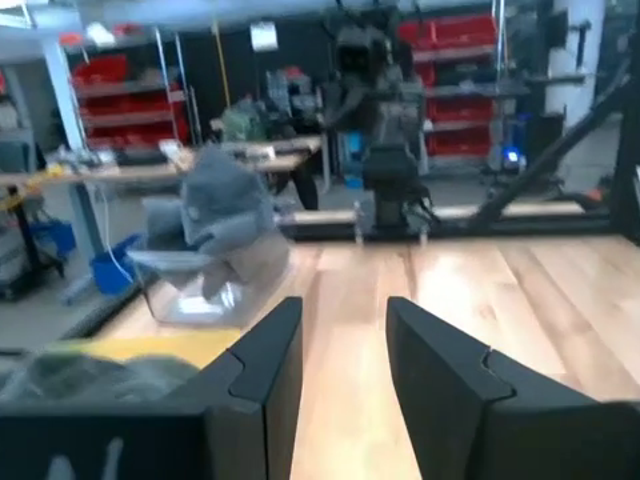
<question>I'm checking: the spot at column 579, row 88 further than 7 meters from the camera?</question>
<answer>No.</answer>
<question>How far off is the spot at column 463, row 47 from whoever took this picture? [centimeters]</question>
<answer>Approximately 379 centimeters.</answer>
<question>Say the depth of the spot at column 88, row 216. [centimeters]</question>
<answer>Approximately 289 centimeters.</answer>
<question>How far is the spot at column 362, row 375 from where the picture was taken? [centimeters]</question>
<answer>Approximately 42 centimeters.</answer>
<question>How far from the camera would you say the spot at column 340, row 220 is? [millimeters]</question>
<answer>Approximately 846 millimeters.</answer>
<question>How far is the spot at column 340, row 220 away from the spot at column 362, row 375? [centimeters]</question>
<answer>Approximately 46 centimeters.</answer>
